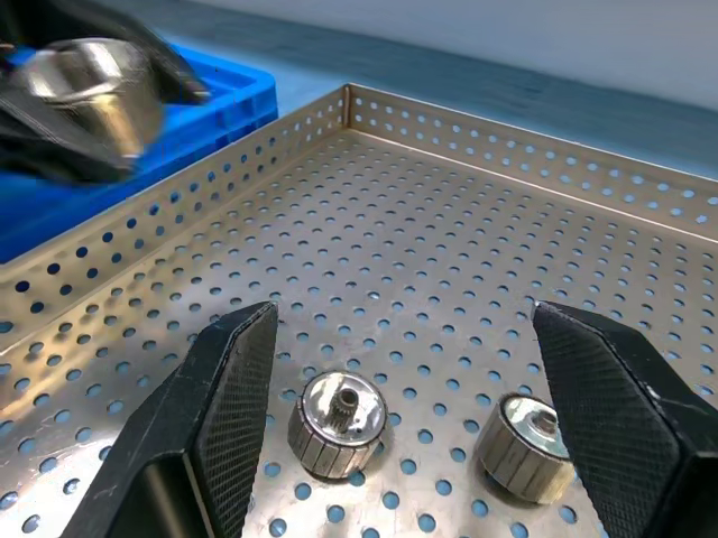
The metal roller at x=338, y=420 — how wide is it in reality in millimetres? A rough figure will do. 35 millimetres
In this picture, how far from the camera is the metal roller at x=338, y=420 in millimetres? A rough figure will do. 168 millimetres
